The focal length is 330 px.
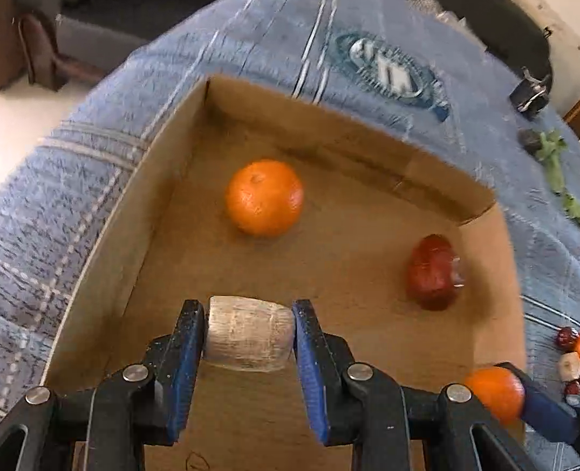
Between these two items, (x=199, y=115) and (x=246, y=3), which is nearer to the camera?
(x=199, y=115)

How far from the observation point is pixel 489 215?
20.1cm

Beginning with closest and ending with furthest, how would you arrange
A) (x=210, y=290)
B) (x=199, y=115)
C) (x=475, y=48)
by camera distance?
(x=210, y=290)
(x=199, y=115)
(x=475, y=48)

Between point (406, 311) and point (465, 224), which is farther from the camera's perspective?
point (465, 224)

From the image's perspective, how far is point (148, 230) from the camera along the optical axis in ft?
0.436

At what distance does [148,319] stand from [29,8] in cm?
130.0

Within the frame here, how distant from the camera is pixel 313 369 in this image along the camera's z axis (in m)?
0.085

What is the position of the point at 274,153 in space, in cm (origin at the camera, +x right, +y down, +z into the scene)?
(-0.8, -4.7, 18.5)

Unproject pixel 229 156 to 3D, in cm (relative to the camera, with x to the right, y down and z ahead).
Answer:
(-3.2, -4.3, 17.4)

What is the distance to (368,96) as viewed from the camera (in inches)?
9.50

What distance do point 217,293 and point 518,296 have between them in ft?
0.556

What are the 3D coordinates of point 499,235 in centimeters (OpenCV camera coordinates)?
(13.9, 0.2, 18.8)

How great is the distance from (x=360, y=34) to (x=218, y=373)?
357 millimetres

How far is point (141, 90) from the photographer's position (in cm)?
17.4

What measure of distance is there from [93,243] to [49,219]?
2.7cm

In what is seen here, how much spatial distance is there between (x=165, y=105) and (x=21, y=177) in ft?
0.304

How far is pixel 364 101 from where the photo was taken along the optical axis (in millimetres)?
223

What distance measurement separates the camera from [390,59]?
0.312 metres

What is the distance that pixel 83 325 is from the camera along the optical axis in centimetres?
9.3

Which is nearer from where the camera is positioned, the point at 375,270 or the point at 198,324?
the point at 198,324

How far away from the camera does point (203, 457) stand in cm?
10.5

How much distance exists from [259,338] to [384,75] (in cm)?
28.2

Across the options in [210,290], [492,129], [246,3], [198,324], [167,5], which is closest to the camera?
[198,324]
